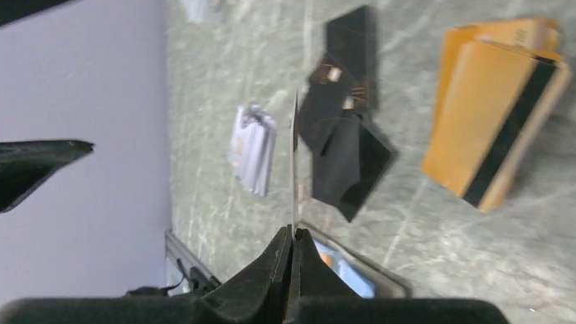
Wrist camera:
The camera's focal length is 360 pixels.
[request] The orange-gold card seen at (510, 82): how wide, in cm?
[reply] It measures about 5.9 centimeters.
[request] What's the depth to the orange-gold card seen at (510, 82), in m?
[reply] Around 0.193 meters.
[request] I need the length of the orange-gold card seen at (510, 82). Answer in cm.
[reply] I'd put the orange-gold card seen at (510, 82) at 8.7 centimeters.
